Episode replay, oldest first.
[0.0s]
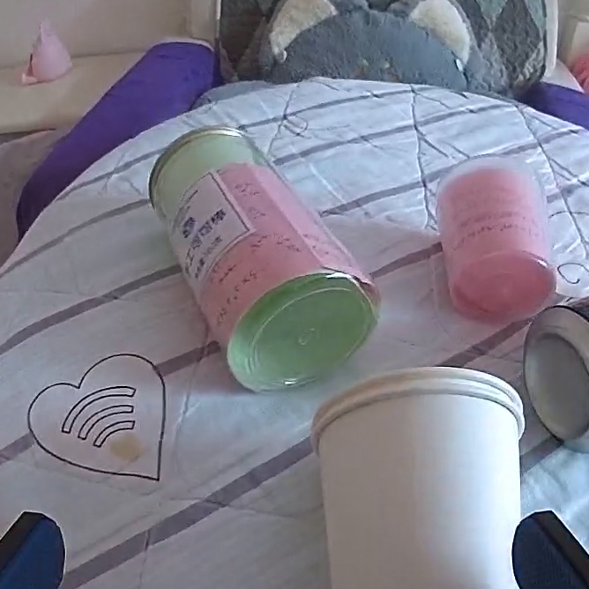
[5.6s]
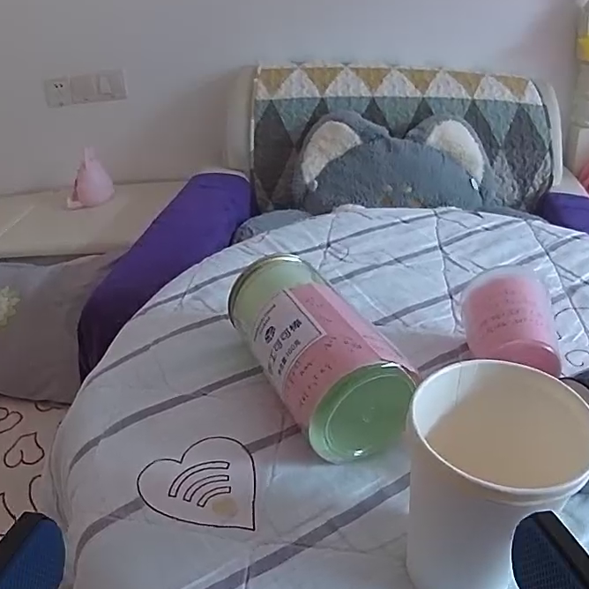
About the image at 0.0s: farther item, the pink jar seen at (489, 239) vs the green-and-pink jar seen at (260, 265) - The pink jar
